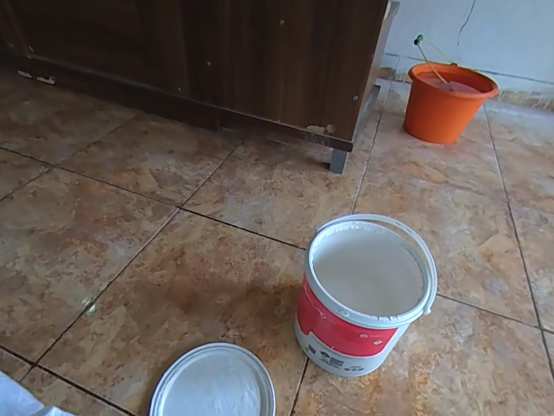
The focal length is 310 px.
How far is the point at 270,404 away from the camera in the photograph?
470 mm

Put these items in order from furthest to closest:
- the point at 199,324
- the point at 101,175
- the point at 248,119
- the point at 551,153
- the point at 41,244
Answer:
the point at 551,153
the point at 248,119
the point at 101,175
the point at 41,244
the point at 199,324

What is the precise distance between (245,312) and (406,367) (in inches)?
11.49

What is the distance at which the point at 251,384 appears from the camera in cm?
49.6

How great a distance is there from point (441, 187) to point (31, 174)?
113.2 centimetres

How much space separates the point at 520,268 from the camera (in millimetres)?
708

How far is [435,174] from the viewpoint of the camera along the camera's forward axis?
0.969m

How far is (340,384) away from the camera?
1.661ft

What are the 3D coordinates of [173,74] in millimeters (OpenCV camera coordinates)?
(-366, -470, 1108)

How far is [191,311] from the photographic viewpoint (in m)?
0.582

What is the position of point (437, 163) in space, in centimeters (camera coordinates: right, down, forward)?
(51.4, -14.1, 100.8)

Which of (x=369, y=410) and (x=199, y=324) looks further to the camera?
(x=199, y=324)

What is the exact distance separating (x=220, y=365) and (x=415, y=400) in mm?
314

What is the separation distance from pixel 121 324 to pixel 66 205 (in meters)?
0.363

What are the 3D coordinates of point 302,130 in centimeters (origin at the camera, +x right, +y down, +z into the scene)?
(7.0, -21.5, 87.6)

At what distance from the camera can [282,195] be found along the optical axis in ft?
2.766

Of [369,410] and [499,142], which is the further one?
[499,142]

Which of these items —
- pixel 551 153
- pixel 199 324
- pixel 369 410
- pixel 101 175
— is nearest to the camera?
pixel 369 410

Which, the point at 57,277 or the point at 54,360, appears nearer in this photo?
the point at 54,360

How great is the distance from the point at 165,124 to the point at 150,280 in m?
0.636

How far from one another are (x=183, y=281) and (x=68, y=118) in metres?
0.773

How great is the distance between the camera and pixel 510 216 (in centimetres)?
84.1

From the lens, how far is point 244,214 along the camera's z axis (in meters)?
0.780
